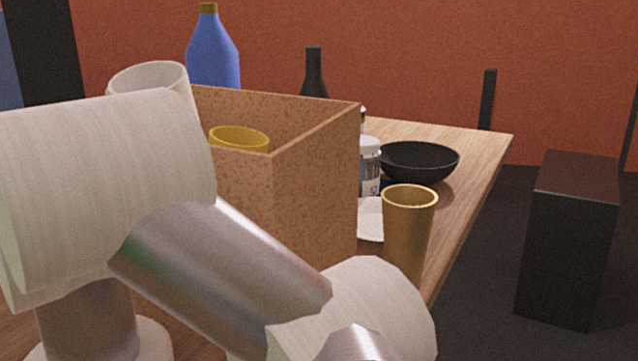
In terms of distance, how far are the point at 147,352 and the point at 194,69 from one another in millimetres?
489

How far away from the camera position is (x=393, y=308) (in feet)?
1.136

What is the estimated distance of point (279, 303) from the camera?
0.315 m

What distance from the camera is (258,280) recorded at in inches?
12.25

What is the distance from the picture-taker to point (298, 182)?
472 mm

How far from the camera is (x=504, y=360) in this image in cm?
170.3

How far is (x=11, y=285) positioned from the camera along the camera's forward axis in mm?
350

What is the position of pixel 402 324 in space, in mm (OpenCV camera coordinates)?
(56, 97, 345)

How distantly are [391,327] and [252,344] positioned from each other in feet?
0.300

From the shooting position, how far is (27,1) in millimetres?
1966

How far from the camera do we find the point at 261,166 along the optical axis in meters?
0.427

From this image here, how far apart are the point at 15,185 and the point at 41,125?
3.8 cm

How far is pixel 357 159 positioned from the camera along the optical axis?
23.80 inches

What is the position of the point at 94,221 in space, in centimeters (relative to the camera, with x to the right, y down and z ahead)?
(-11.9, 2.2, 26.7)

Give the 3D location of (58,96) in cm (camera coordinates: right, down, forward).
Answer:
(-107.4, -34.9, 207.8)
